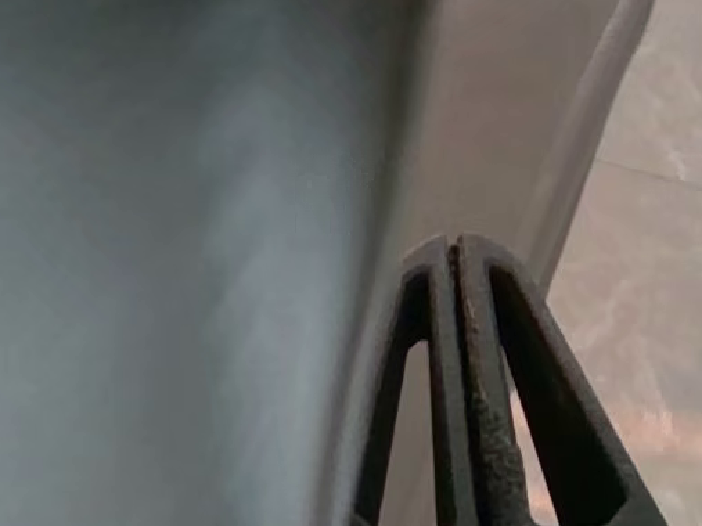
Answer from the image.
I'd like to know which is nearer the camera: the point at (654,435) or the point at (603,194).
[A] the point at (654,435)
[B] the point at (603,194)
A
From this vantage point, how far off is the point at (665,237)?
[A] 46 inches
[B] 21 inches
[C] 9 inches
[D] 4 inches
A
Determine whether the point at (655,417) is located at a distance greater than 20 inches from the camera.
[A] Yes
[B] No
A
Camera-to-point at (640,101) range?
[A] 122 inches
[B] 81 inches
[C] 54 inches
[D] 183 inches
C
